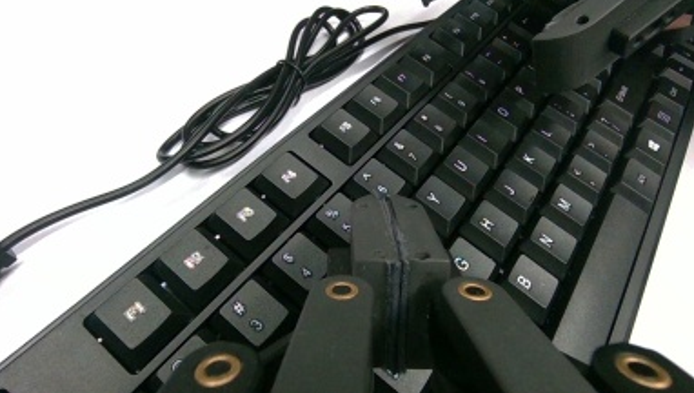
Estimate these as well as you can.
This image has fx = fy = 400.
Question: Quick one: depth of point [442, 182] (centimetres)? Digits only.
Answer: 13.5

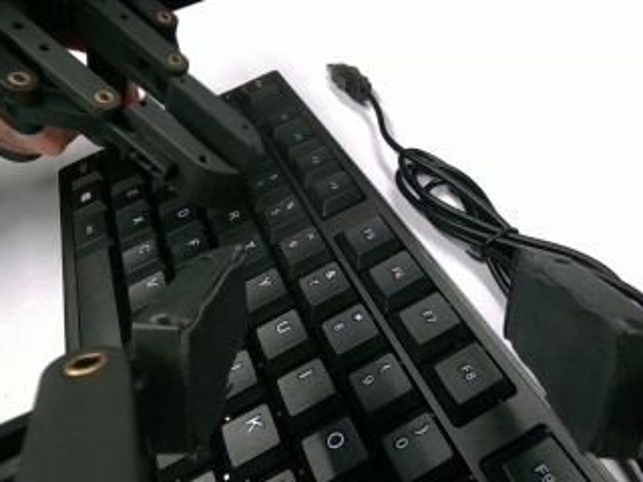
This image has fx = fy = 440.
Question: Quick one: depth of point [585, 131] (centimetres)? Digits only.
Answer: 19.2

